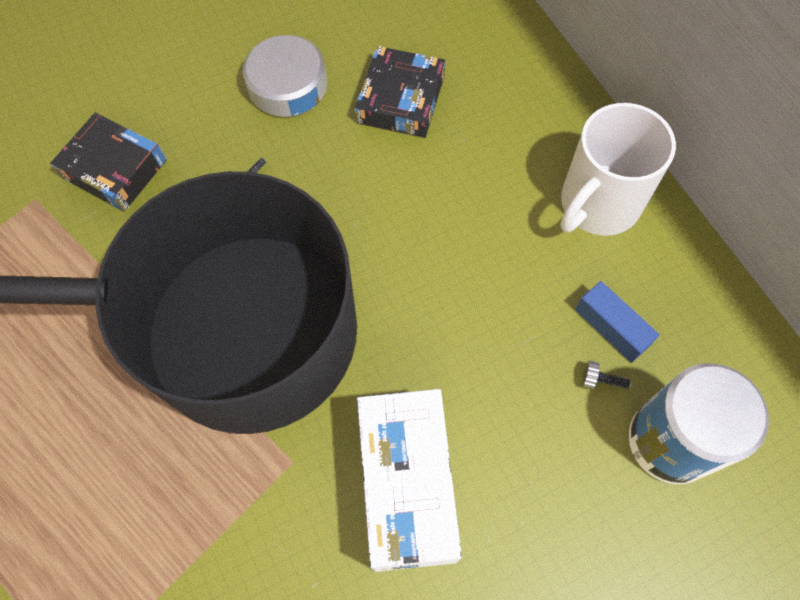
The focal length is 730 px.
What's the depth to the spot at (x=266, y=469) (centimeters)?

approx. 63.1 centimeters

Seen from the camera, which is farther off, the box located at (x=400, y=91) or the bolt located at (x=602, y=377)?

the box

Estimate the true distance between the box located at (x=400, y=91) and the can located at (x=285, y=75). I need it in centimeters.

approx. 11.9 centimeters

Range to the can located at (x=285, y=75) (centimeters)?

approx. 75.1 centimeters

